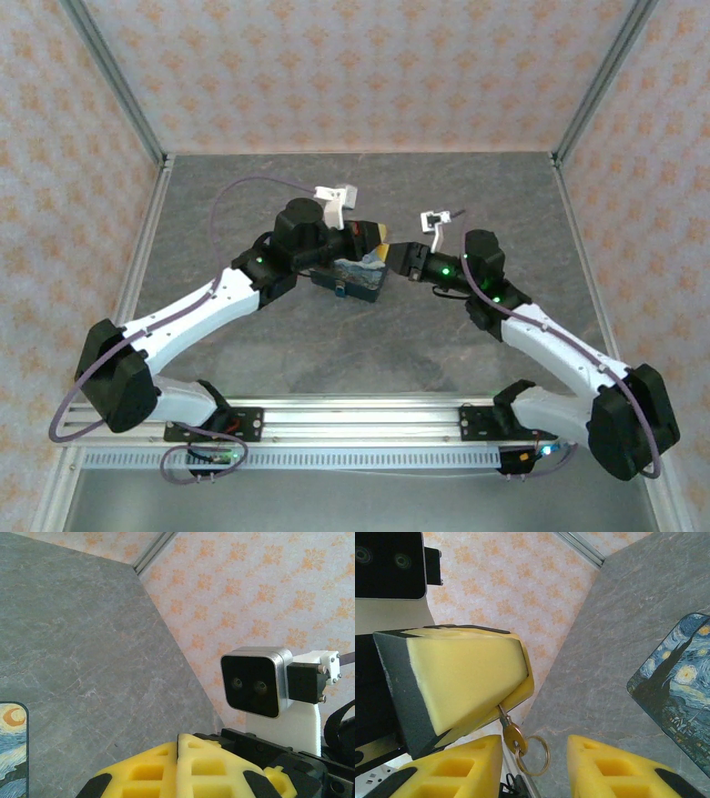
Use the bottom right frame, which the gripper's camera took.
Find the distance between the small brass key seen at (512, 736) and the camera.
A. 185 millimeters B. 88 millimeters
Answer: B
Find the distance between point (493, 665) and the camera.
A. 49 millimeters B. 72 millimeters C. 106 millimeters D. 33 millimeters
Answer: B
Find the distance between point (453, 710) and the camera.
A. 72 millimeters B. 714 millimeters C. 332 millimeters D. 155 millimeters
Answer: A
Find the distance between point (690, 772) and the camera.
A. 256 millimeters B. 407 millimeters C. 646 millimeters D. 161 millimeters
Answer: A
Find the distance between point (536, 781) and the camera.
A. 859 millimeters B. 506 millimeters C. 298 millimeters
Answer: B
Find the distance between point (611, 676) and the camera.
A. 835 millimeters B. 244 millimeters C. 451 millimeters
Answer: C
